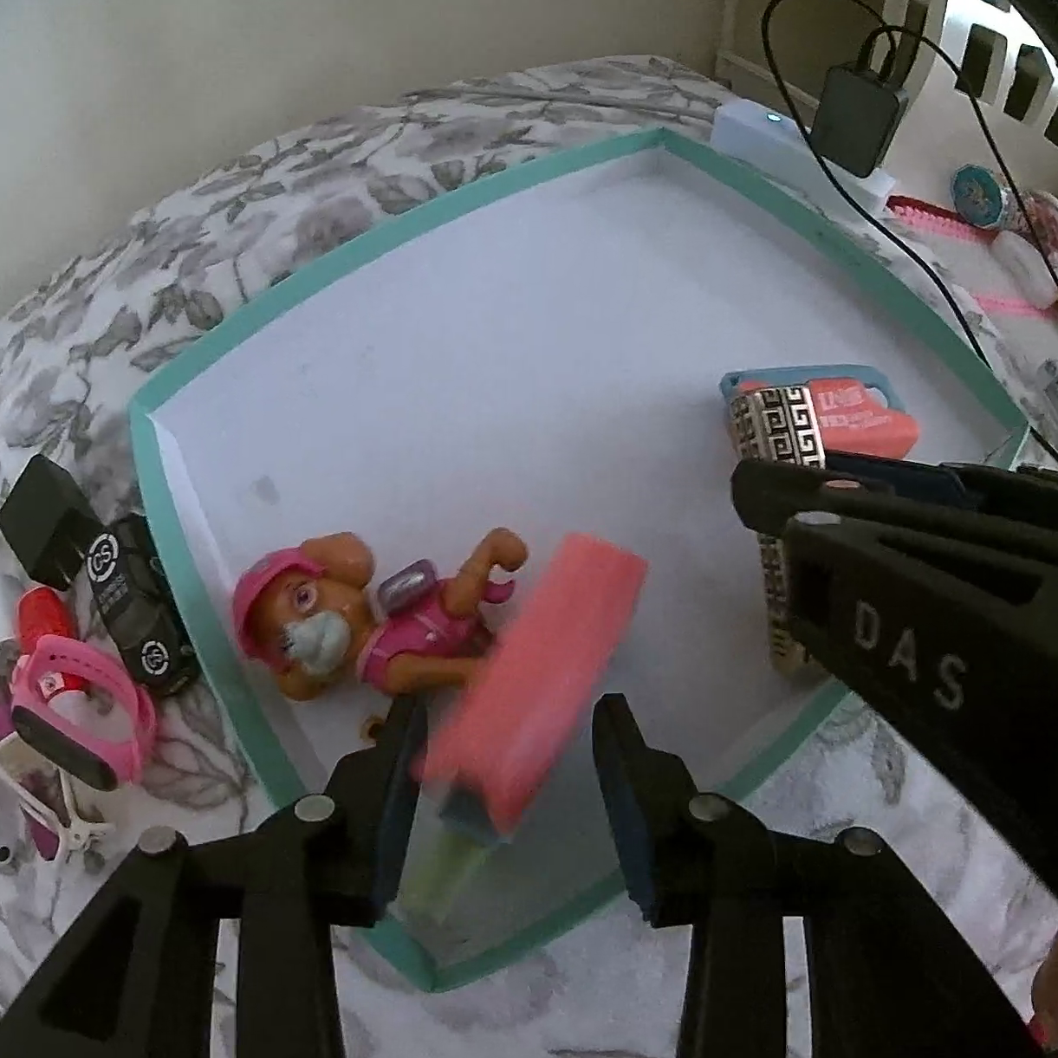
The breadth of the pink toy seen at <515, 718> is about 2.3 centimetres.
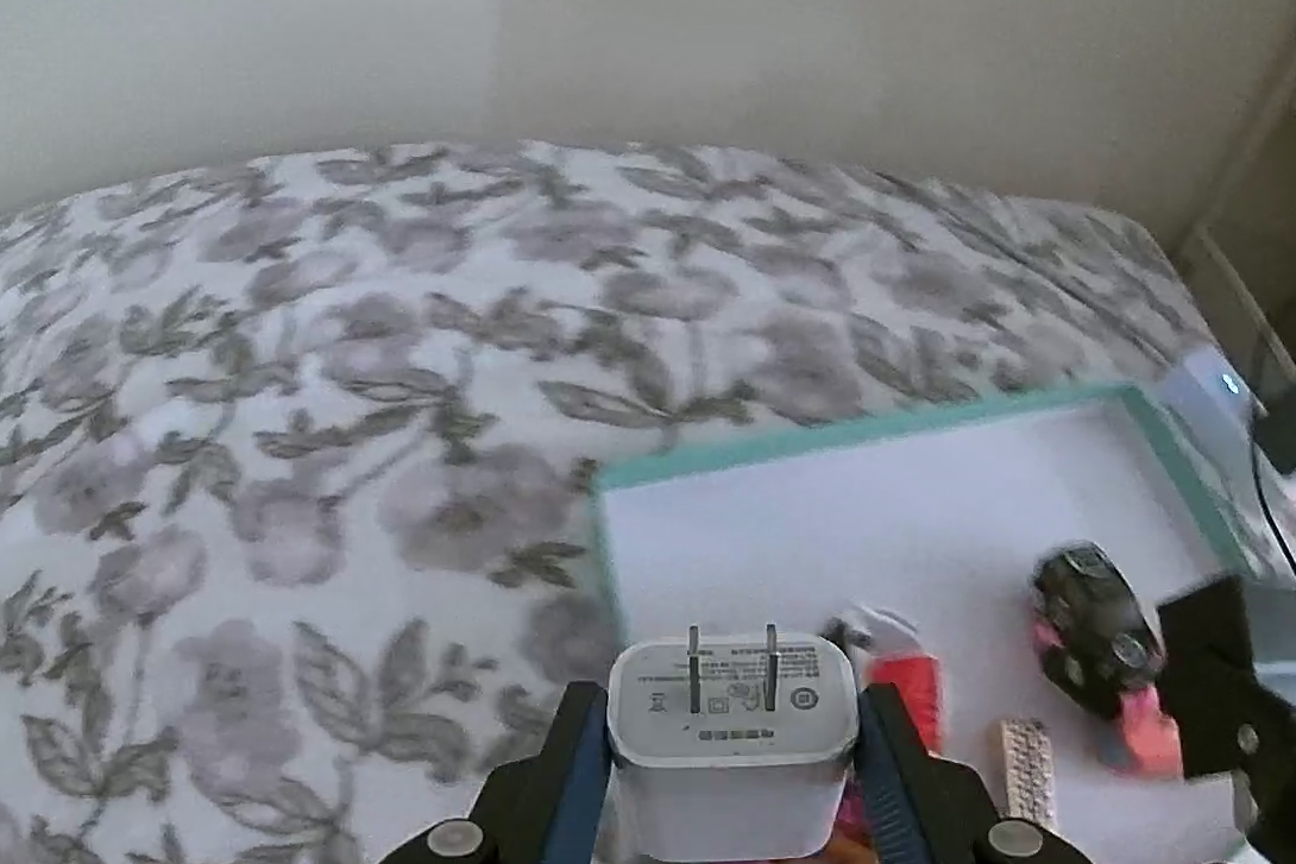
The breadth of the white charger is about 3.6 centimetres.
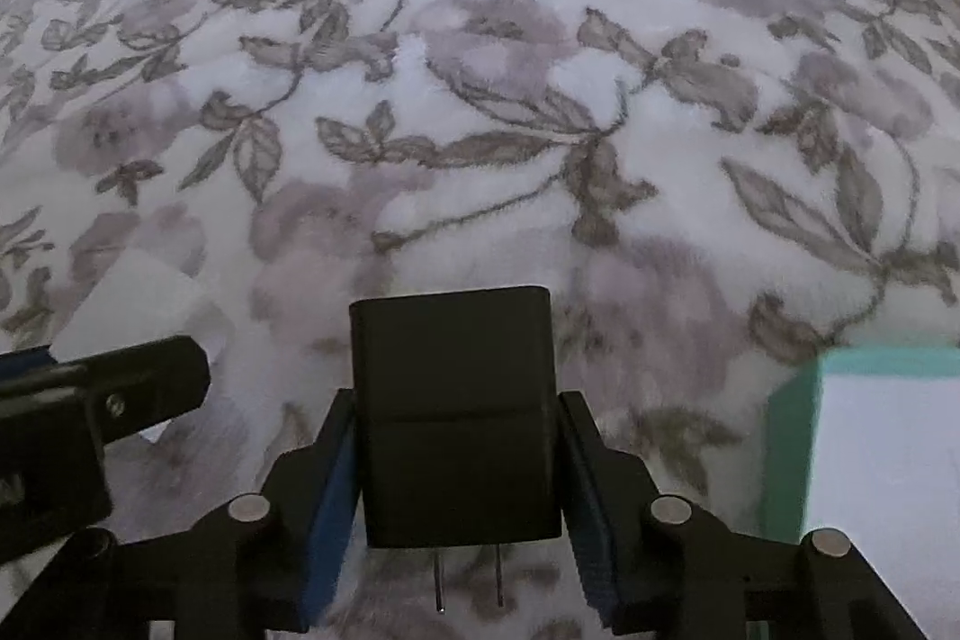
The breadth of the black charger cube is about 3.6 centimetres.
